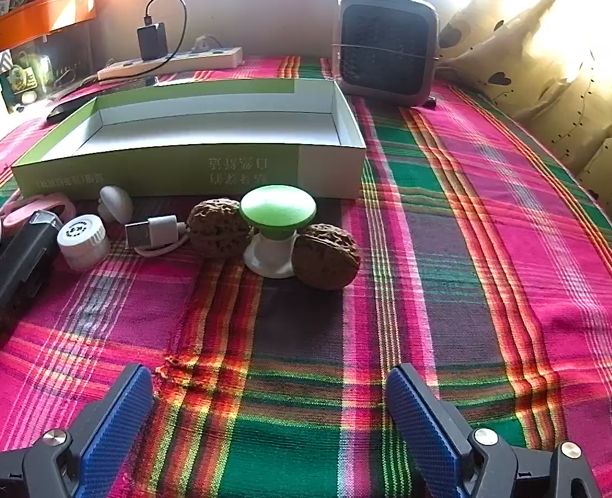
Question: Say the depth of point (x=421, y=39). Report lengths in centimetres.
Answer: 29.8 cm

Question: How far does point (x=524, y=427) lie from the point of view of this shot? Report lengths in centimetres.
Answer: 10.3 cm

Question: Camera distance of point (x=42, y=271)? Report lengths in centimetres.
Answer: 13.4 cm

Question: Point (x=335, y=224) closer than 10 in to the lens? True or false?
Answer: true

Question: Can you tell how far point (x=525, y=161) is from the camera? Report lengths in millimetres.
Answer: 298 mm

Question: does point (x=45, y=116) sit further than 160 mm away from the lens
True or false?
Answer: true

